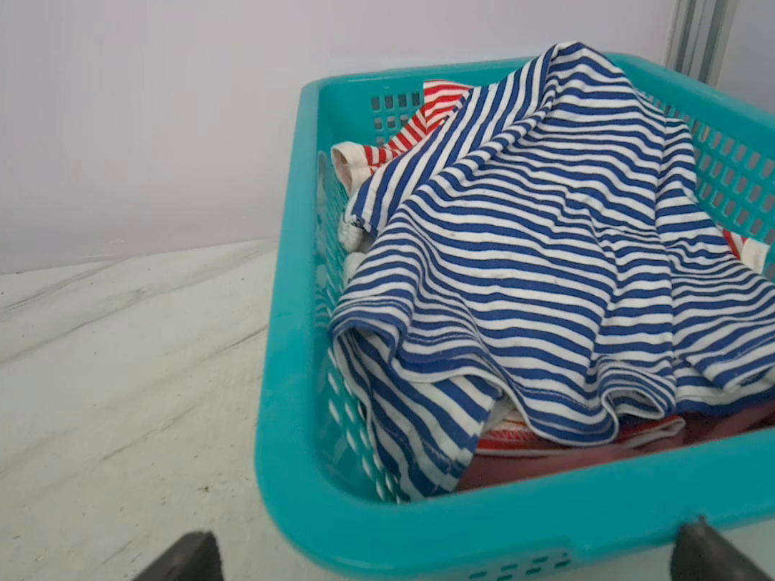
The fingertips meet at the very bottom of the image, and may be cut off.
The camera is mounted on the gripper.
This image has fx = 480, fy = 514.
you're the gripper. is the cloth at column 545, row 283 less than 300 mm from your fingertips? Yep
